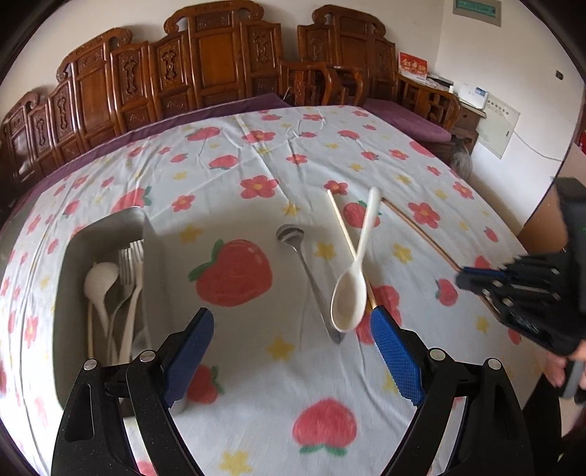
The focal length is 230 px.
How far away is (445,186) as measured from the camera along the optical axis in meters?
0.338

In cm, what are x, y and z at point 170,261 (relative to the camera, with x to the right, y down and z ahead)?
(-13.3, 1.3, 21.9)

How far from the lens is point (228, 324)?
182 mm

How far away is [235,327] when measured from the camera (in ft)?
0.593

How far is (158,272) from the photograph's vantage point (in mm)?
188

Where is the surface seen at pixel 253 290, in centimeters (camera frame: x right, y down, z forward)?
(-3.6, 3.8, 20.3)

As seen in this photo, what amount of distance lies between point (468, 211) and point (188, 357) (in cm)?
42.6

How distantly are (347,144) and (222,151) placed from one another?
0.784 feet

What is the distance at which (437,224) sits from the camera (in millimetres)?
271

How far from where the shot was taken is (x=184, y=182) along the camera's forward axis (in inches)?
12.06

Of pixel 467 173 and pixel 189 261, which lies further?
pixel 467 173

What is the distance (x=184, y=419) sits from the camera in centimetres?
12.6

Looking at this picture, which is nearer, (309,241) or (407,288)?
(407,288)

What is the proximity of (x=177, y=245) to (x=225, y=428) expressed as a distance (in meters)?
0.193

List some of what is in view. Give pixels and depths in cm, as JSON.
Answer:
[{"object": "tablecloth", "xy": [256, 165], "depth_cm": 33.5}, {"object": "cream spoon", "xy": [350, 297], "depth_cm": 19.8}, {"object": "brown chopstick", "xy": [421, 234], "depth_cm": 25.6}, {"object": "metal tray", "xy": [106, 223], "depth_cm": 19.0}]

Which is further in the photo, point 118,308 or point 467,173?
point 467,173

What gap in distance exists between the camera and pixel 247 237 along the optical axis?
24.3 centimetres

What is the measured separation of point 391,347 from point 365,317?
109 mm
